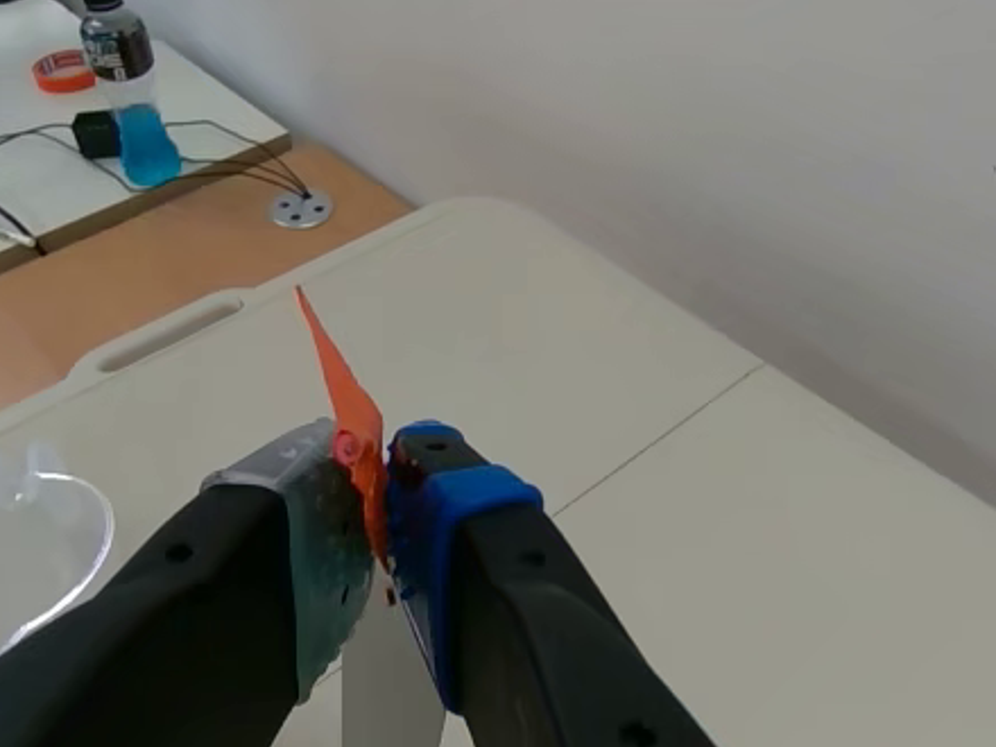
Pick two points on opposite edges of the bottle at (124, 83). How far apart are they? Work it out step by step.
True span ≈ 6.0 cm
Endpoints: (102, 91), (153, 73)
Span in the image = √((153 - 102)² + (91 - 73)²) = 54 px
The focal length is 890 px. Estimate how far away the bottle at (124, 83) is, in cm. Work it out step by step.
Distance from the camera = focal length × true span / span in the image = 890 × 6.0 / 54 = 98.9 cm
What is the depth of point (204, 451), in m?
0.505
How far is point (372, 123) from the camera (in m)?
1.009
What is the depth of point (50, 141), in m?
1.107
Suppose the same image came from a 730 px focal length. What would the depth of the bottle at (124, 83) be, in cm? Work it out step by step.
Distance from the camera = focal length × true span / span in the image = 730 × 6.0 / 54 = 81.1 cm
